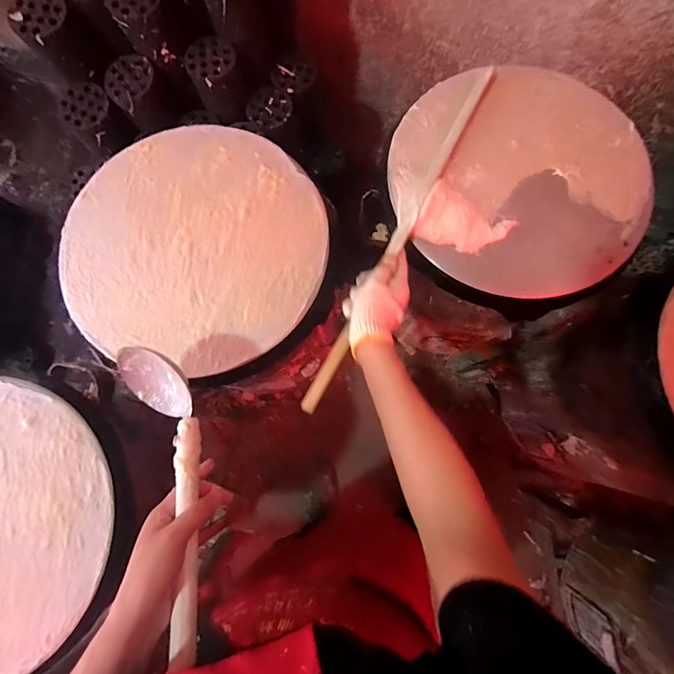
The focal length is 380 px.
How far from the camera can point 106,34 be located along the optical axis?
70.9 centimetres

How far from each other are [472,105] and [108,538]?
78.3 centimetres

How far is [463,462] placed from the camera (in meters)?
0.353

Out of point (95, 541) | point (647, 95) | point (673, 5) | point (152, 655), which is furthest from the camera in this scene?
point (647, 95)

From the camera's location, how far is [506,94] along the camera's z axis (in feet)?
1.874

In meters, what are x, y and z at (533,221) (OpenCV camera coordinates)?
(0.288, -0.169, 0.552)

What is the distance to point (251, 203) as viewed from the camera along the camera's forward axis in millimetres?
541

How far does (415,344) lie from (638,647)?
0.698 meters

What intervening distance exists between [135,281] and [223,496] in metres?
0.322

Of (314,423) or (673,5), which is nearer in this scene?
(673,5)

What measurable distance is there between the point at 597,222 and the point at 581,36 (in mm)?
615

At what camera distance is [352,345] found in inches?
17.95

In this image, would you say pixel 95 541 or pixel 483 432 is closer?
pixel 95 541

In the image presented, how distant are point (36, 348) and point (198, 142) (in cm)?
106.9

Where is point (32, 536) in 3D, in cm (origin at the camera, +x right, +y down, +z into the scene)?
(-38.1, 24.9, 47.2)

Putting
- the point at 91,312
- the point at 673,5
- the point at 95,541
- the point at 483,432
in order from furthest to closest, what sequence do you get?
the point at 483,432 → the point at 673,5 → the point at 91,312 → the point at 95,541

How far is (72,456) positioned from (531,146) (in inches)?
30.38

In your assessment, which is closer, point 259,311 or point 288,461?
point 259,311

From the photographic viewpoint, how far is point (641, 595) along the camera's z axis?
719 mm

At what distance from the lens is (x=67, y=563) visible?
472mm

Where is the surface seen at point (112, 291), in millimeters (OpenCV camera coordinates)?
(-310, -63, 523)

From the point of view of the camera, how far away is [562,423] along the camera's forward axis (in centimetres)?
73.3

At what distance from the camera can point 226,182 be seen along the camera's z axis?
1.813 ft
